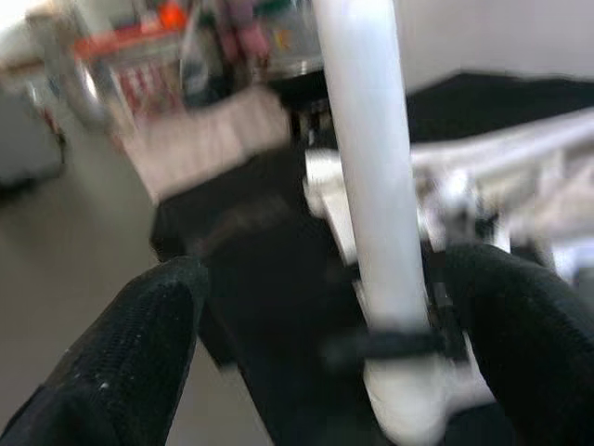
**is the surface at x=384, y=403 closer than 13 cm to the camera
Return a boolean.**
false

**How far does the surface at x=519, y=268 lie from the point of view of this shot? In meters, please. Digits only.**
0.073

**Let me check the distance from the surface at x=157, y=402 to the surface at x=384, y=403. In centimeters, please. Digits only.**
18.4

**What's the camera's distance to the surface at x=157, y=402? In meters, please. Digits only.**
0.070

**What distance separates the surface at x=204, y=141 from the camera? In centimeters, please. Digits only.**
120.3

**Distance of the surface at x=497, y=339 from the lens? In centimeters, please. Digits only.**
7.8

